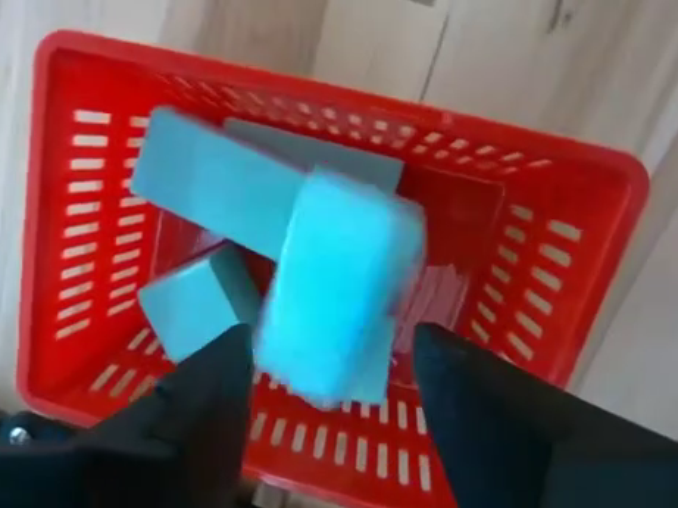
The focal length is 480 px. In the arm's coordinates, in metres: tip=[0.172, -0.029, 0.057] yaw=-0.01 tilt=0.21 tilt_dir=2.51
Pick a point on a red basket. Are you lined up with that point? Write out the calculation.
Red basket: at (530, 195)
Where the gripper would land: (345, 323)
Error right in the picture: about 0.055 m
Error up in the picture: about 0.031 m
Picture right, in the arm's axes = (cos(yaw), sin(yaw)) = (cos(-0.01), sin(-0.01)) = (1.000, -0.010)
Picture up, in the arm's axes = (-sin(yaw), cos(yaw)) = (0.010, 1.000)
Move = error right * picture right + error up * picture up = 0.055 * (1.000, -0.010) + 0.031 * (0.010, 1.000) = (0.055, 0.030) m
New position = tip + move = (0.172, -0.029) + (0.055, 0.030) = (0.227, 0.001) m
Length of the move = sqrt(0.055^2 + 0.030^2) = 0.063 m
Lined up (within 0.02 m)? 0.063 >= 0.02, so no
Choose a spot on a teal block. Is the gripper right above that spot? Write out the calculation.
Teal block: at (199, 299)
Where the gripper would land: (345, 323)
Error right in the picture: about -0.051 m
Error up in the picture: about -0.004 m
Picture right, in the arm's axes = (cos(yaw), sin(yaw)) = (cos(-0.01), sin(-0.01)) = (1.000, -0.010)
Picture up, in the arm's axes = (-sin(yaw), cos(yaw)) = (0.010, 1.000)
Move = error right * picture right + error up * picture up = -0.051 * (1.000, -0.010) + (-0.004) * (0.010, 1.000) = (-0.051, -0.003) m
New position = tip + move = (0.172, -0.029) + (-0.051, -0.003) = (0.121, -0.032) m
Length of the move = sqrt((-0.051)^2 + (-0.003)^2) = 0.051 m
Lined up (within 0.02 m)? 0.051 >= 0.02, so no
